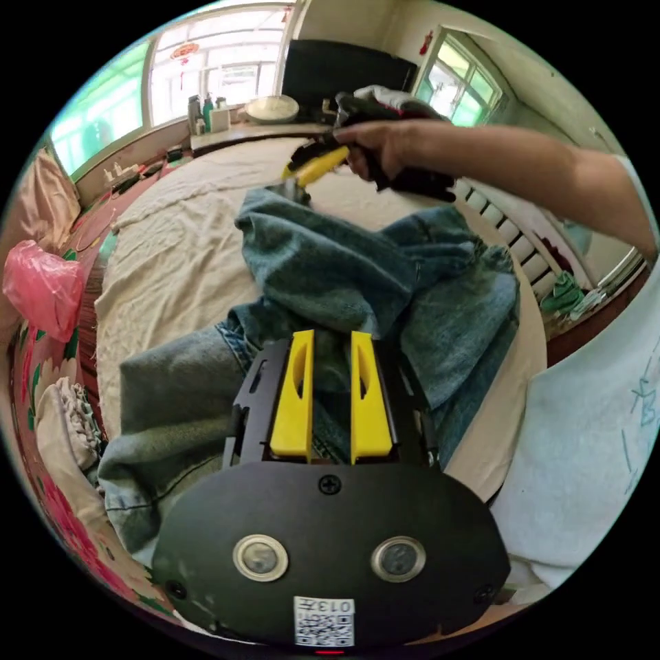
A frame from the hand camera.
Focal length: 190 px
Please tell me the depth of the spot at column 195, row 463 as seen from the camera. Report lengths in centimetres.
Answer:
The camera is 15 cm from the spot at column 195, row 463.
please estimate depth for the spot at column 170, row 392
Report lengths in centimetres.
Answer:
Roughly 15 cm from the viewpoint.
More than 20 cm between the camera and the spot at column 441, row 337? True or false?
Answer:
True.
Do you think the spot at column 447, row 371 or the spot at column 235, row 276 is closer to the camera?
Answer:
I'd say the spot at column 447, row 371.
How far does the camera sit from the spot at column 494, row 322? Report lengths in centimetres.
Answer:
Roughly 28 cm.
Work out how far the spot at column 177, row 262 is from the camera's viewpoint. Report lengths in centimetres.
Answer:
27 cm.
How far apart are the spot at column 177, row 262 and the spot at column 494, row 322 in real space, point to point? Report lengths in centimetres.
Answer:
approx 59 cm
